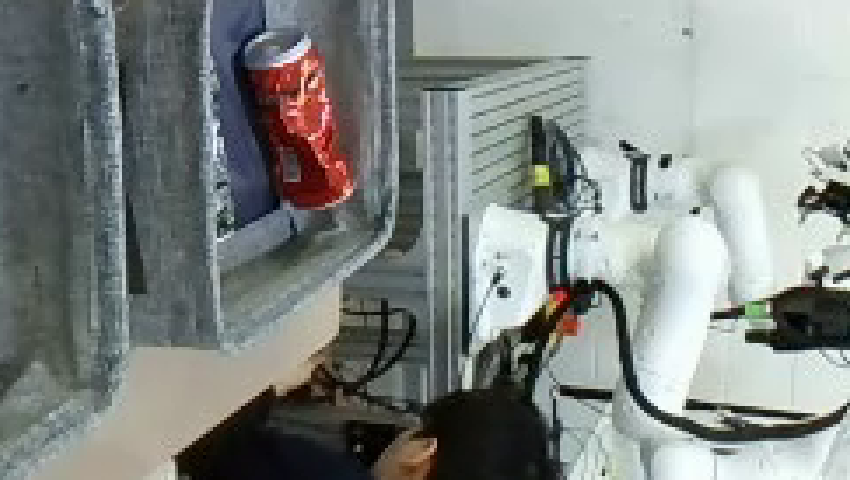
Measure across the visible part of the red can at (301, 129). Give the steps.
Actual span ≈ 13.2 cm
Opposite edges: (275, 33), (323, 209)
Apparent span = √((323 − 275)² + (209 − 33)²) = 182 px
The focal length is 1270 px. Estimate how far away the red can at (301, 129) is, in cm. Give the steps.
Distance from the camera = focal length × actual span / apparent span = 1270 × 13.2 / 182 = 92.1 cm
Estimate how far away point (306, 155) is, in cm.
87.8
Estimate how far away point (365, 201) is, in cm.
93.7
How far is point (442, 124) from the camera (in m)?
1.878
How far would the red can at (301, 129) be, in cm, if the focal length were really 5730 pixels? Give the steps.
Distance from the camera = focal length × actual span / apparent span = 5730 × 13.2 / 182 = 415.6 cm
